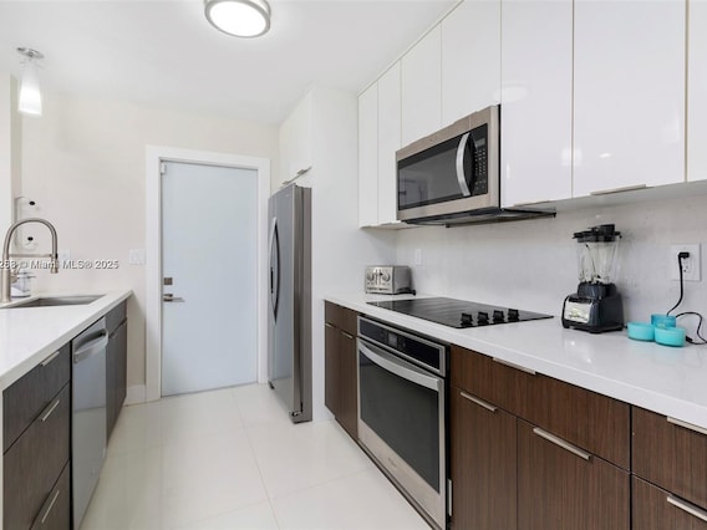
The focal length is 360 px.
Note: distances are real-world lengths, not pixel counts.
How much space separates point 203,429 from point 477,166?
237 cm

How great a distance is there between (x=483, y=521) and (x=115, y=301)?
223 cm

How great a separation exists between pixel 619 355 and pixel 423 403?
0.74 metres

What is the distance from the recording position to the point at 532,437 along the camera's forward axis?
105cm

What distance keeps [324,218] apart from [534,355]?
5.89 feet

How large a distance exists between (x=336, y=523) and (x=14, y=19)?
2.93 meters

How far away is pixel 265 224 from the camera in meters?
3.27

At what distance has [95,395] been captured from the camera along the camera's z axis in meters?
1.70

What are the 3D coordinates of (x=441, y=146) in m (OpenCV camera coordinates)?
(0.43, -0.59, 1.77)

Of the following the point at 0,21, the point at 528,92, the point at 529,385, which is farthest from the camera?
the point at 0,21

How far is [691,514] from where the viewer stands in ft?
2.30

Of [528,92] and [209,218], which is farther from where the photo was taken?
[209,218]

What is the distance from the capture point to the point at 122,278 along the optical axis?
2816 millimetres

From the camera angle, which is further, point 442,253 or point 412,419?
point 442,253

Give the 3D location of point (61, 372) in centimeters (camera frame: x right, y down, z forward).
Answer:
(-103, 38, 127)

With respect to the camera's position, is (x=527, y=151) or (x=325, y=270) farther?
(x=325, y=270)

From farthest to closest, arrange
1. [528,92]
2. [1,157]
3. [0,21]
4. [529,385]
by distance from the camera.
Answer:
[1,157] → [0,21] → [528,92] → [529,385]

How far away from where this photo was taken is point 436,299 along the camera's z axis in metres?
2.26

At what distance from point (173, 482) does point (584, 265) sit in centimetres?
224

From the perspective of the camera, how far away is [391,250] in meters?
2.80

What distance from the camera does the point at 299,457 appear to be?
2.10 meters

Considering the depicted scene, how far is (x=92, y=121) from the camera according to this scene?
274 cm

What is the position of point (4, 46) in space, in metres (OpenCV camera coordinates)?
(-2.02, -1.26, 2.09)
